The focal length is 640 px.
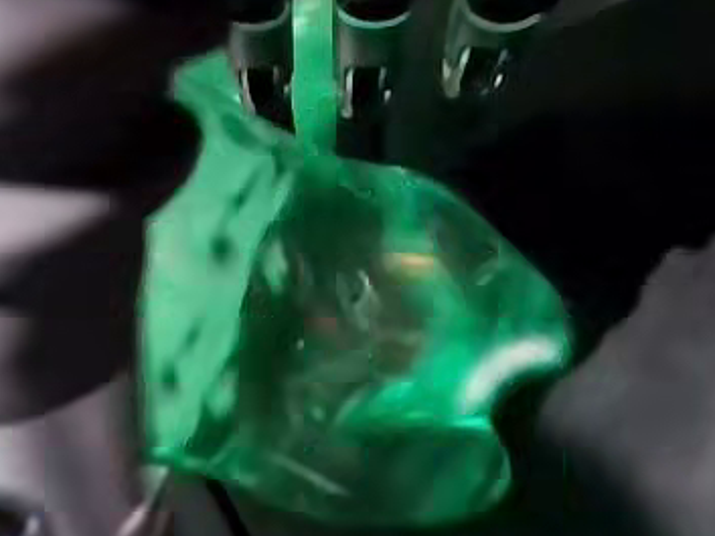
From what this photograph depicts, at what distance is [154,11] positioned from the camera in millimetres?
48

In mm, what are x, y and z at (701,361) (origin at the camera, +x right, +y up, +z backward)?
(50, -14, -102)

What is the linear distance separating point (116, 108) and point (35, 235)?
1.3 centimetres

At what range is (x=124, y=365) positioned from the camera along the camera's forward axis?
69mm

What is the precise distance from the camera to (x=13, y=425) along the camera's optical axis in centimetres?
6.3

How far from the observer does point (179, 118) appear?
5.8cm

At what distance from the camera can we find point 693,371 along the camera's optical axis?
0.102m

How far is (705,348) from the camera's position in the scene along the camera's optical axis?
0.102 metres

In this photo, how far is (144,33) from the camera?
4.9cm

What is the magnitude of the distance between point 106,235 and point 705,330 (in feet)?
0.293

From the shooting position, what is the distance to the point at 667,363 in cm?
10.5

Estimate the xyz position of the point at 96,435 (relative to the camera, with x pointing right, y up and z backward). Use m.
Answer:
(-0.030, -0.019, -0.070)

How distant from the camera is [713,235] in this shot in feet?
0.358

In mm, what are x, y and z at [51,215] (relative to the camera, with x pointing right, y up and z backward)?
(-26, 5, -53)
